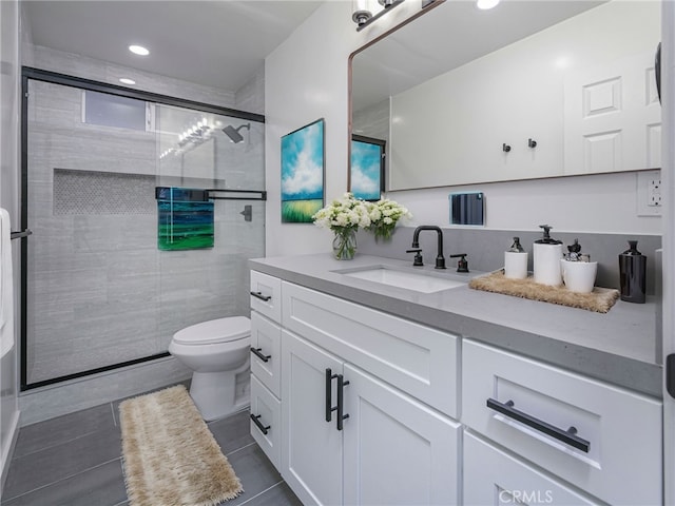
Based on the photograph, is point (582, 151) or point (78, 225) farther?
point (78, 225)

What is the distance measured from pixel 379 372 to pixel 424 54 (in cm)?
135

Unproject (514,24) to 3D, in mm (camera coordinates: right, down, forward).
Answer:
(618, -799, 1157)

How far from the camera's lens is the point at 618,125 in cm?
95

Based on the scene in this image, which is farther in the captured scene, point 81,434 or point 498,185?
point 81,434

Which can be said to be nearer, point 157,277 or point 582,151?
point 582,151

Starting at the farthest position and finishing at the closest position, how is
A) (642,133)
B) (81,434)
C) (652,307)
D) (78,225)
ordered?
(78,225)
(81,434)
(642,133)
(652,307)

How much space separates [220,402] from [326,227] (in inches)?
51.0

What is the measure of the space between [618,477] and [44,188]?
9.80 feet

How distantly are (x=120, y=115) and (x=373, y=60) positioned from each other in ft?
6.27

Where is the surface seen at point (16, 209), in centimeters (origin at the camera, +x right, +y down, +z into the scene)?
(-168, -23, 173)

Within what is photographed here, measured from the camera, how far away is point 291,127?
7.77 ft

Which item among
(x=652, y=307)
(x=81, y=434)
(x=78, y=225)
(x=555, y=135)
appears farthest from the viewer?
(x=78, y=225)

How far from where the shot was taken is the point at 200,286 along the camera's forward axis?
8.63 ft

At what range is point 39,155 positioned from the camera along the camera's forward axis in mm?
2143

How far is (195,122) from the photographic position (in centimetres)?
246

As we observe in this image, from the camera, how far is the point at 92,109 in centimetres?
233

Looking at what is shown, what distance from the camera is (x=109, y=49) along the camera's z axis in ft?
7.90

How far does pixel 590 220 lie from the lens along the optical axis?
1.02m

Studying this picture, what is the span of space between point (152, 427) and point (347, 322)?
1.59 metres

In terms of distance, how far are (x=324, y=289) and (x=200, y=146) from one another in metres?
1.97

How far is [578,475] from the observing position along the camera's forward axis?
539 mm

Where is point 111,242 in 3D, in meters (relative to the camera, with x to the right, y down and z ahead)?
(-1.62, -0.07, 2.37)
